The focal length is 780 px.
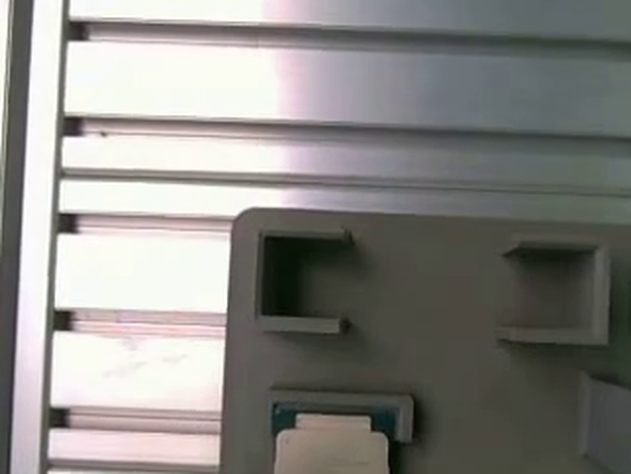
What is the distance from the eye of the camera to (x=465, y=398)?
301mm

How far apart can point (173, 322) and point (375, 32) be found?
14.5 cm

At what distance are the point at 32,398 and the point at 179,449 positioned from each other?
64mm

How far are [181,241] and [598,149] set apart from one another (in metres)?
0.175

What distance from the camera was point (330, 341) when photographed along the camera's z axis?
308mm

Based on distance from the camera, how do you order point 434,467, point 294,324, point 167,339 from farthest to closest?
1. point 167,339
2. point 434,467
3. point 294,324

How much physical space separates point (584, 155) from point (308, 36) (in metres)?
0.124

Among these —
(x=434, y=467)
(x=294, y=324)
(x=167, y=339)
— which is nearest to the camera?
(x=294, y=324)

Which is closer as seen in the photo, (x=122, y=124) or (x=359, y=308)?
(x=359, y=308)

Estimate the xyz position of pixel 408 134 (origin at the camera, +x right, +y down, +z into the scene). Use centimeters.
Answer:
(3.8, -4.2, 32.0)

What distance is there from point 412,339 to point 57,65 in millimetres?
184

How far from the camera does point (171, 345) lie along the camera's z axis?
32.1cm

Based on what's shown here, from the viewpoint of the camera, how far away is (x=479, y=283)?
305 millimetres

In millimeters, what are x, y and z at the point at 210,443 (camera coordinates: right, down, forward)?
(-42, 84, 316)

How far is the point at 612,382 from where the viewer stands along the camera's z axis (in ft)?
0.898

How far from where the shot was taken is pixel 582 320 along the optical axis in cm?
27.7

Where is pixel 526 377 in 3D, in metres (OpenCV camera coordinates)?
(0.083, 0.055, 0.300)

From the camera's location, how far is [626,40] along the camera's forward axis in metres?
0.316

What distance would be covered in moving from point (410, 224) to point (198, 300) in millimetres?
91

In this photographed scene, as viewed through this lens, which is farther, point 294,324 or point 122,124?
point 122,124

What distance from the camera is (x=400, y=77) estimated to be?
12.68 inches

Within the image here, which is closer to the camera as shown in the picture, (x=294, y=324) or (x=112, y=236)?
(x=294, y=324)

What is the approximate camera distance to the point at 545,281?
0.303m
